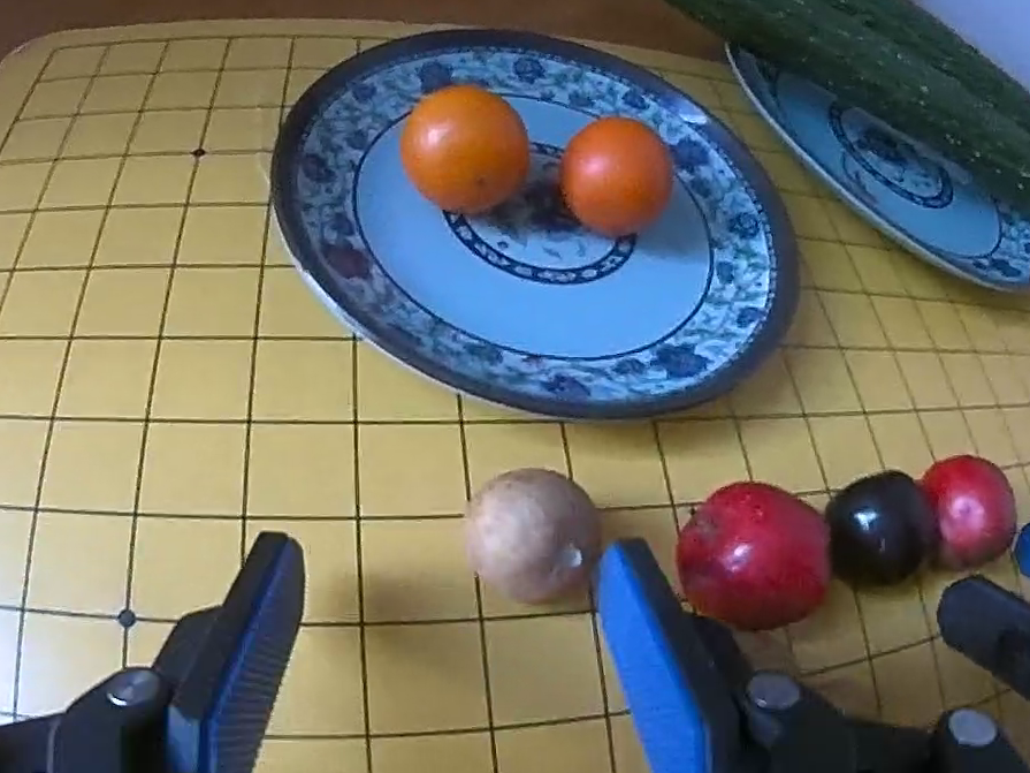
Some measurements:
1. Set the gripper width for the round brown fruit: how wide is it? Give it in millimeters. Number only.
25
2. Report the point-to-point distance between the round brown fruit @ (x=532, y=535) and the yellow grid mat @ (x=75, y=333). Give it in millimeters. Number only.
118
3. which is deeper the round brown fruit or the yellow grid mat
yellow grid mat
